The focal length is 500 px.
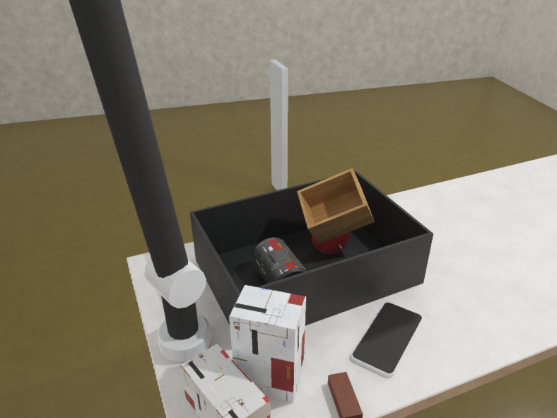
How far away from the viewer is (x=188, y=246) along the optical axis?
1075 mm

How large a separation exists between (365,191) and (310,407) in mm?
492

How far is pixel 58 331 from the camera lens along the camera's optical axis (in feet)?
6.155

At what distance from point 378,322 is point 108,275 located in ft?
5.107

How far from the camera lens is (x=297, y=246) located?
1.068 metres

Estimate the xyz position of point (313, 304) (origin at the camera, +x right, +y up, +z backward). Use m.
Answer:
(0.060, -0.165, -0.862)

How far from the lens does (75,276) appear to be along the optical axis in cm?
213.4

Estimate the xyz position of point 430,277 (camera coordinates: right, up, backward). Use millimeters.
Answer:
(300, -136, -986)

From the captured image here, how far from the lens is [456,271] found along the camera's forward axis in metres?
1.002

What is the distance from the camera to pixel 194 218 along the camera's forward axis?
3.124 feet

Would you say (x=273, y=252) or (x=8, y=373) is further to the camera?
(x=8, y=373)

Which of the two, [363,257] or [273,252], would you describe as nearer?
[363,257]

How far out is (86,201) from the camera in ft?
8.658

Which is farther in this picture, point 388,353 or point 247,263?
point 247,263

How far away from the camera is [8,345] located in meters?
1.820

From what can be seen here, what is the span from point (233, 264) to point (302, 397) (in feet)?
1.102

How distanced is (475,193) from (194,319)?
800mm

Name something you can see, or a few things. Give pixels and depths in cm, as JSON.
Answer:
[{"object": "can", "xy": [276, 260], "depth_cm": 91.7}, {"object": "phone", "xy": [387, 339], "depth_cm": 84.3}, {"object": "bin", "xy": [333, 203], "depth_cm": 102.2}, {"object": "box", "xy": [269, 339], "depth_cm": 69.0}]
